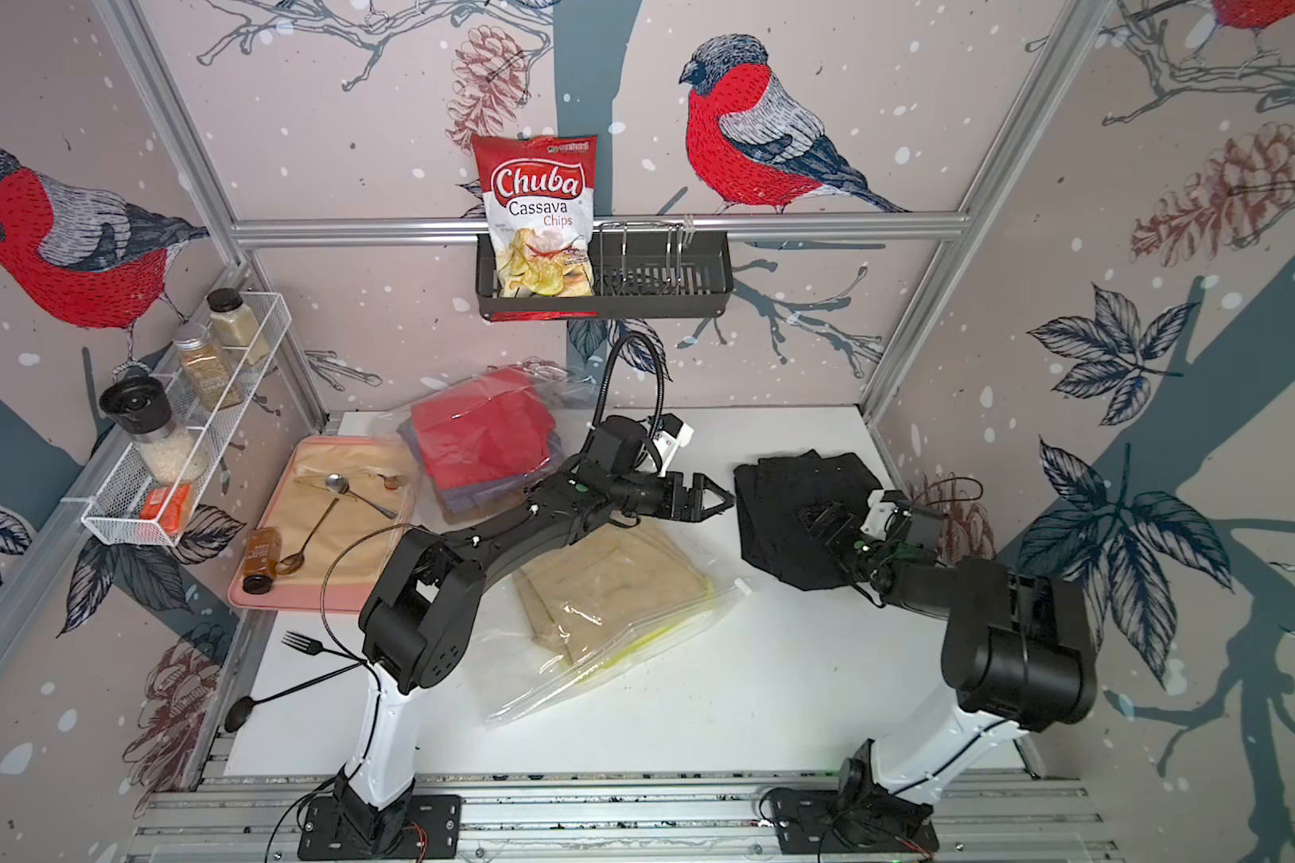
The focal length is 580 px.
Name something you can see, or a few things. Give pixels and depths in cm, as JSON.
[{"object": "yellow green garment", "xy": [659, 629], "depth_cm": 87.5}, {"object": "red folded garment", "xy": [496, 427], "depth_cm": 106.6}]
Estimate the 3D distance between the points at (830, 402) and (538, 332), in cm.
65.8
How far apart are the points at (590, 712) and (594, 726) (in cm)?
2.9
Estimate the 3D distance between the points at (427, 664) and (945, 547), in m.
0.967
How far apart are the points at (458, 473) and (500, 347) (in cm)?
31.0
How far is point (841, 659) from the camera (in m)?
0.889
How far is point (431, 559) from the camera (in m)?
0.569
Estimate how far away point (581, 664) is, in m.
0.817
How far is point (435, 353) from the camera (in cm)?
117.8
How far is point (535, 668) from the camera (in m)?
0.833
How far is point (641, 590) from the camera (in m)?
0.893
